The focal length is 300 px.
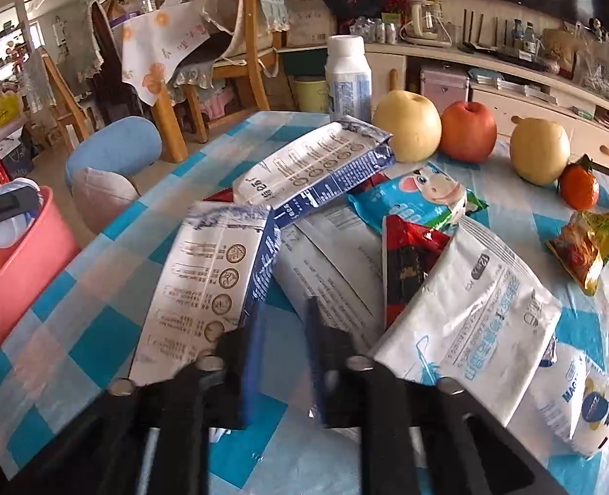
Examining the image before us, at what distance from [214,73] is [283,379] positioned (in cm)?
140.4

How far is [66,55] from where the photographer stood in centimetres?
102.1

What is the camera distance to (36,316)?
0.619 feet

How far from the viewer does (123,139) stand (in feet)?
1.805

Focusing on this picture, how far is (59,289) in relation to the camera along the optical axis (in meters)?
0.212

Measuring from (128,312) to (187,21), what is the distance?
134.5cm

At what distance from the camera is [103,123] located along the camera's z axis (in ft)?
4.344

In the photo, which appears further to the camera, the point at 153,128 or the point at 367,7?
the point at 367,7

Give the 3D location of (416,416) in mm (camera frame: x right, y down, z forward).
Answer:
(31, 45, 66)

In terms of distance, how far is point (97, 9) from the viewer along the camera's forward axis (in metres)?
0.712

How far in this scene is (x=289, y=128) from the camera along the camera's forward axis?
40.3 cm

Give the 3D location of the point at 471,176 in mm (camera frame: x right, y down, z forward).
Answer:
(187, -76, 284)

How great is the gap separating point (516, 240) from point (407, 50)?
3.827 ft

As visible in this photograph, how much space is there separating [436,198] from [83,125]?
1.846 meters

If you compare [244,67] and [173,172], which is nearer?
[173,172]

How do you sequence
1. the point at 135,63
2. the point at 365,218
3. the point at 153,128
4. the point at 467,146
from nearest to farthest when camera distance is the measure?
the point at 365,218, the point at 467,146, the point at 153,128, the point at 135,63

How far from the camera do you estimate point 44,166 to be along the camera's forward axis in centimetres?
189.4
